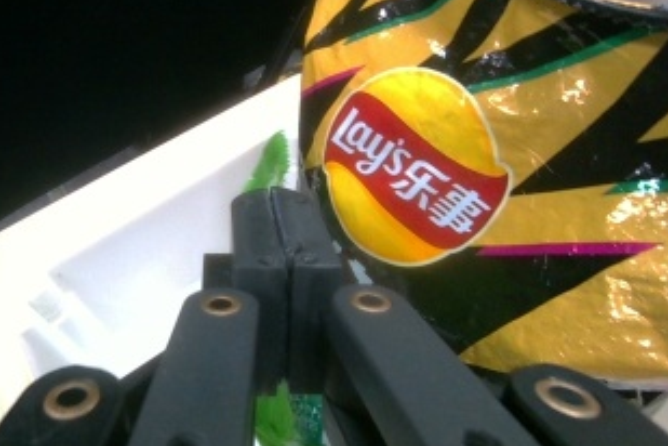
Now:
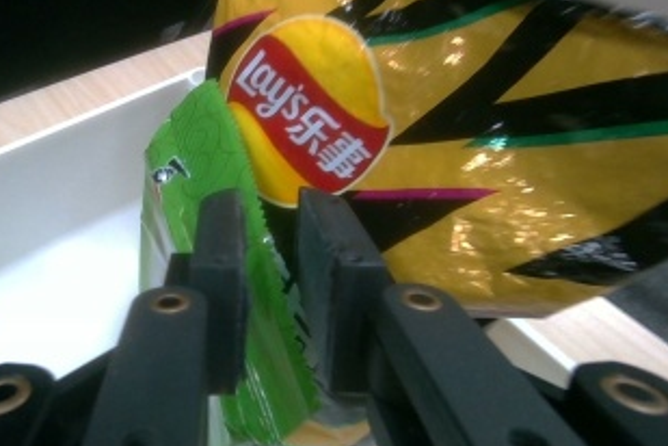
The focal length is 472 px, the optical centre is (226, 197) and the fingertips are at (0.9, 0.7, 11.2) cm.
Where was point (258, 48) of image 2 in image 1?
[350, 106]
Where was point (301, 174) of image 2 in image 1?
[413, 230]
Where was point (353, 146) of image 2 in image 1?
[468, 198]
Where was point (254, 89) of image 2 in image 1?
[351, 147]
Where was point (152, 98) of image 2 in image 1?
[246, 157]
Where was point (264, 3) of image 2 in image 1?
[351, 60]
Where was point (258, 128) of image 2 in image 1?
[360, 186]
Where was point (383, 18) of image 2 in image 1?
[484, 62]
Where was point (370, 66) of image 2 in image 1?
[477, 113]
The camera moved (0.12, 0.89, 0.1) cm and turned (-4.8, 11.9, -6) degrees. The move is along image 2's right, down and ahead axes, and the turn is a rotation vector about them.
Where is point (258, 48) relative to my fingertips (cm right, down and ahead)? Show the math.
In image 1: (350, 106)
Lens distortion: small
Corrected for the turn = (350, 106) rotated by (4.8, -11.9, 6) degrees = (261, 76)
Shift in y = 76 − 48 = 28 px
Pixels from centre = 76 − 197 = -121 px
Depth = (focal length × move down − pixels from centre × move ahead) / shift = (472 × 0.89 − (-121) × 0.1) / 28 = (420.08 − (-12.1)) / 28 = 432.18 / 28 = 15.4 cm
Right of the camera = (x − centre x) × depth / focal length = (258 − 226) × 15.4 / 472 = 1.0 cm
Down from the camera = (y − centre y) × depth / focal length = (48 − 197) × 15.4 / 472 = -4.9 cm
From the fingertips = (right, down, depth) − fingertips = (1.0, -4.9, 15.4) − (0.9, 0.7, 11.2) = (0.1, -5.6, 4.2) cm
Would the fingertips close on that exact spot? no
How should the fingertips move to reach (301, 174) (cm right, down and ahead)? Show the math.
In image 1: (413, 230)
Lens distortion: small
Corrected for the turn = (413, 230) rotated by (4.8, -11.9, 6) degrees = (304, 203)
Shift in y = 203 − 174 = 29 px
Pixels from centre = 203 − 197 = 6 px
Depth = (focal length × move down − pixels from centre × move ahead) / shift = (472 × 0.89 − 6 × 0.1) / 29 = (420.08 − 0.6) / 29 = 419.48 / 29 = 14.5 cm
Right of the camera = (x − centre x) × depth / focal length = (301 − 226) × 14.5 / 472 = 2.3 cm
Down from the camera = (y − centre y) × depth / focal length = (174 − 197) × 14.5 / 472 = -0.7 cm
From the fingertips = (right, down, depth) − fingertips = (2.3, -0.7, 14.5) − (0.9, 0.7, 11.2) = (1.4, -1.4, 3.3) cm
Would the fingertips close on that exact spot? no
